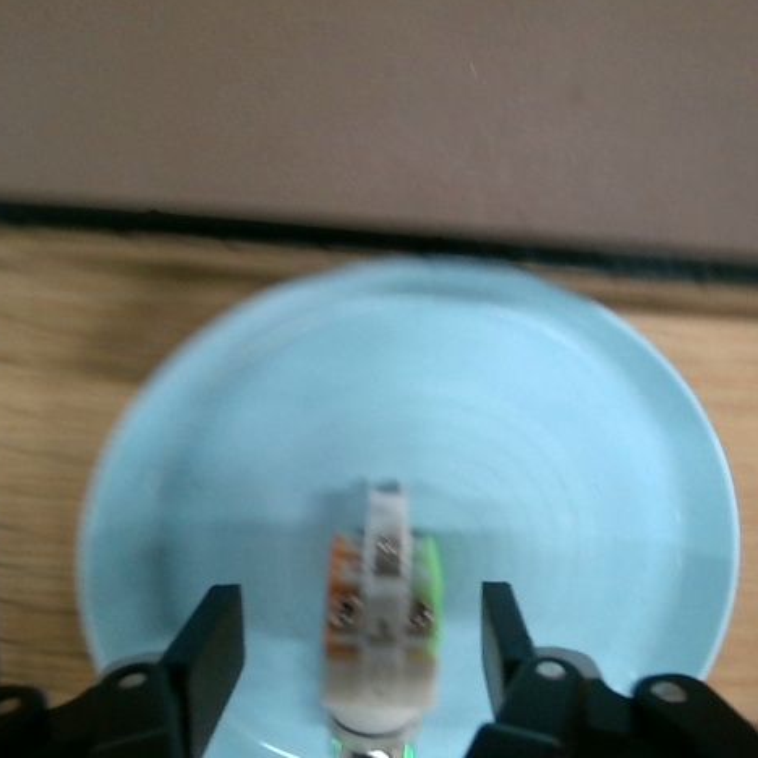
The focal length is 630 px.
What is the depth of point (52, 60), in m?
0.30
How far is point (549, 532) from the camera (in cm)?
19.5
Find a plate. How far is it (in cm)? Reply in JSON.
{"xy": [415, 386], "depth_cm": 18.1}
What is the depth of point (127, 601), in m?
0.18
